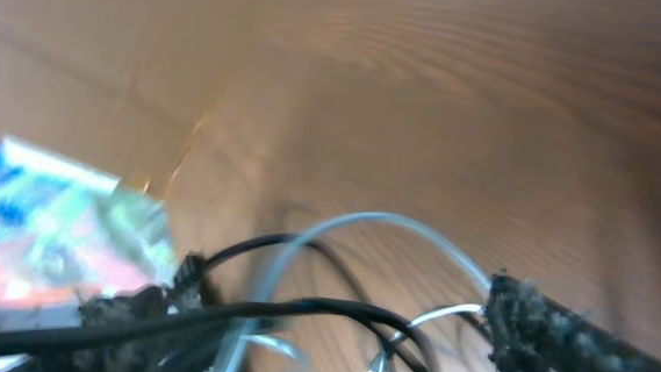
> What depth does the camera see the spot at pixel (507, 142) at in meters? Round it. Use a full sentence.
In camera coordinates, the spot at pixel (507, 142) has a depth of 0.30 m.
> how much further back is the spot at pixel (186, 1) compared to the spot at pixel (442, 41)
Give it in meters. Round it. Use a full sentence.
The spot at pixel (186, 1) is farther from the camera than the spot at pixel (442, 41) by 0.39 m.
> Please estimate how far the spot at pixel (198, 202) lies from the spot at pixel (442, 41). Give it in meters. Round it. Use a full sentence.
The direct distance between the spot at pixel (198, 202) and the spot at pixel (442, 41) works out to 0.54 m.
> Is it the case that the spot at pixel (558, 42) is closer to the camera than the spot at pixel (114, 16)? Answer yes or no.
yes
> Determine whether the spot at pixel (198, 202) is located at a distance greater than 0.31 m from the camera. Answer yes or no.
yes
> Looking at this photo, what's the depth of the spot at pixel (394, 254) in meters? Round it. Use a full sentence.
From where the picture was taken, the spot at pixel (394, 254) is about 0.34 m away.
